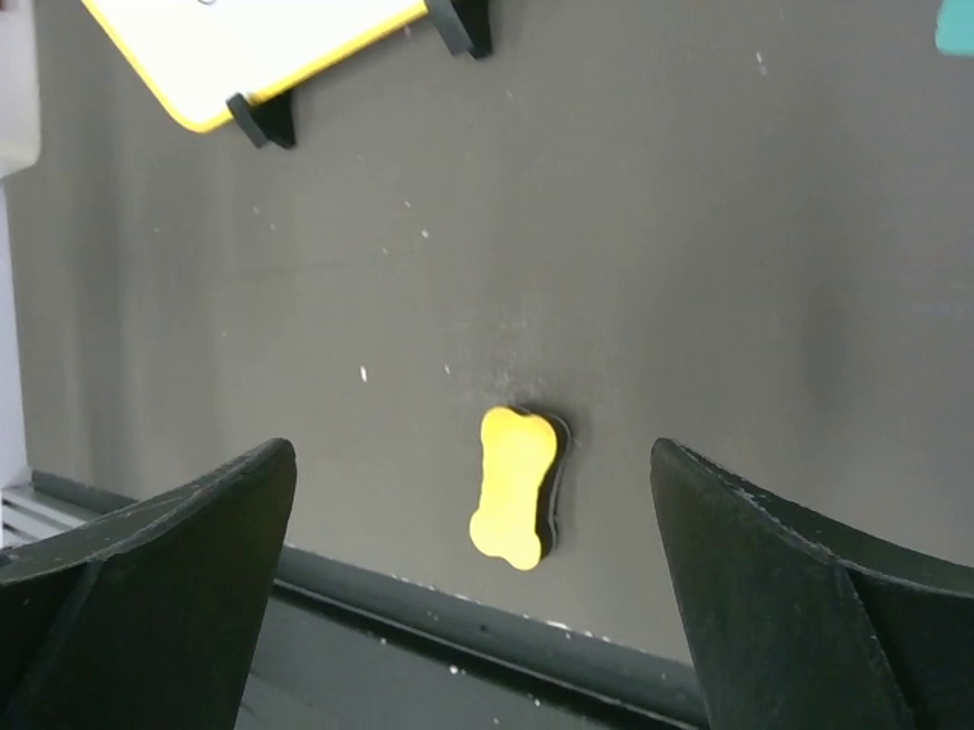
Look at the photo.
Operator: Straight-line distance, gripper fingertips to the yellow eraser at pixel (519, 441) in millimeters?
Robot: I'd put it at 119 mm.
Operator: How far forward, along the gripper's axis, is the whiteboard at pixel (201, 52) from the tips of the jaws in millimeters?
Robot: Looks like 279 mm.
Operator: Sideways adjustment for the whiteboard at pixel (201, 52) in millimeters?
Robot: From here, 160 mm left.
